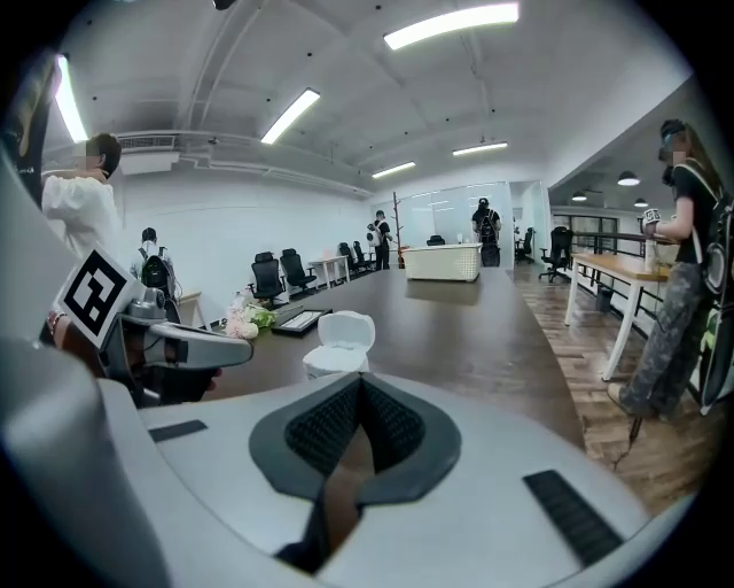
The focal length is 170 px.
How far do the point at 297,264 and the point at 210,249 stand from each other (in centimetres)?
179.5

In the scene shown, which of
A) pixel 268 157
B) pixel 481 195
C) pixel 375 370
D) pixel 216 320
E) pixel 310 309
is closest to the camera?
pixel 375 370

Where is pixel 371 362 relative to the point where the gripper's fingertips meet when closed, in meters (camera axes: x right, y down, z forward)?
(0.017, 0.070, 0.171)

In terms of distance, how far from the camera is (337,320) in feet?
0.673

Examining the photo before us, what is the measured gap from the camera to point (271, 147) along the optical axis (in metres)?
2.882

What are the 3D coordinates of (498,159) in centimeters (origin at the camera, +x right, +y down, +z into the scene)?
(347.8, -339.3, 320.2)

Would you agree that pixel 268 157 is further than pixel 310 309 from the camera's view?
Yes

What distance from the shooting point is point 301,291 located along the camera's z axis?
3945 mm

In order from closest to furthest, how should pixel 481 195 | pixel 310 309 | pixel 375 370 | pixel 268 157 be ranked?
pixel 375 370, pixel 310 309, pixel 268 157, pixel 481 195

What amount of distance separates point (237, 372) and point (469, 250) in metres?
0.808

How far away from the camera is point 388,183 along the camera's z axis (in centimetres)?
523.1

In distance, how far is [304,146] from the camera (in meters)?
3.404

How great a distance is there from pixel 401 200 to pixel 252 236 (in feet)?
14.286

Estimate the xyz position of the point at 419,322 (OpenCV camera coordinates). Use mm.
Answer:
(127, 77, 392)

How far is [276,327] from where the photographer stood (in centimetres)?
43.1

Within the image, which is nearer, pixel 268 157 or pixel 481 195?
pixel 268 157

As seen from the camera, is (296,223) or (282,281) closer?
(282,281)

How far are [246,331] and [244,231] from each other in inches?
141.22

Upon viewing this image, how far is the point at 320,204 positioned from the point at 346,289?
4.441 meters

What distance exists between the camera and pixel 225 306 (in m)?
2.739

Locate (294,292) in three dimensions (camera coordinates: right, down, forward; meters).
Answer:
(-1.616, 0.071, 3.794)

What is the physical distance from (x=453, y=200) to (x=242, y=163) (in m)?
5.091

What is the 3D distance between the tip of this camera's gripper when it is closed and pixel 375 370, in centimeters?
16.7

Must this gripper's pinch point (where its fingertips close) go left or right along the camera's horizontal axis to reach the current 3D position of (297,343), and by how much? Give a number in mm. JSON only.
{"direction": "left", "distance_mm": 143}

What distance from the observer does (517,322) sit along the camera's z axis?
301 millimetres

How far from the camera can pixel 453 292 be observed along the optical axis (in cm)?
55.8

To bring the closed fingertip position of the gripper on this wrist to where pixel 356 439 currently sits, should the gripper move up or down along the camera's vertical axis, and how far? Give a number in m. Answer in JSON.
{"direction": "down", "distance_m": 0.105}
